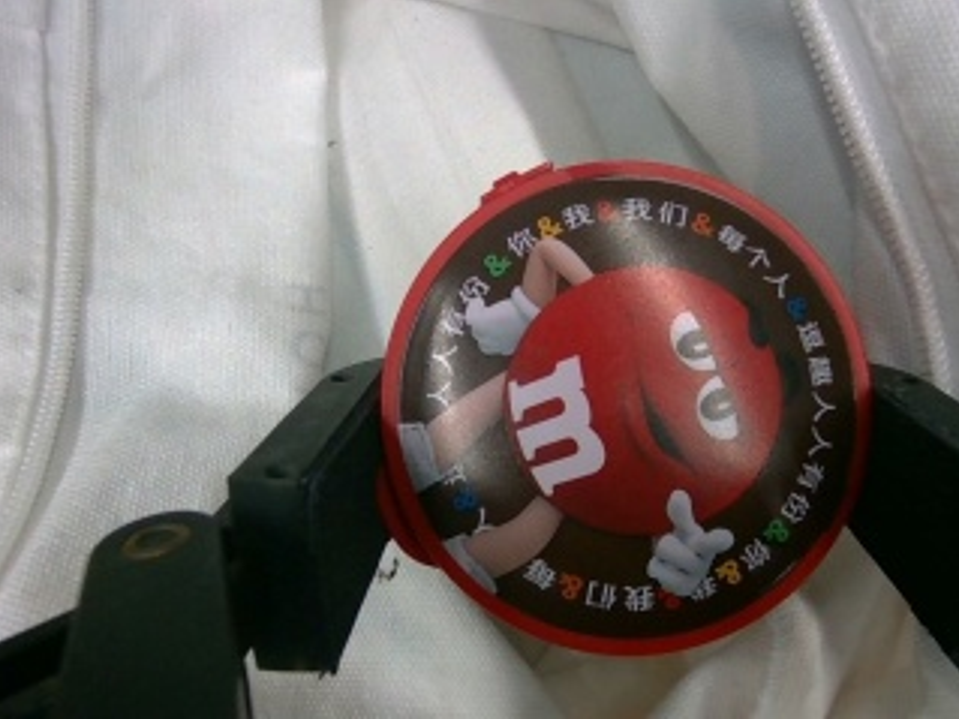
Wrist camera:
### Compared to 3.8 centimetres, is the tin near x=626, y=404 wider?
yes

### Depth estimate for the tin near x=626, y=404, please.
~7.3 centimetres

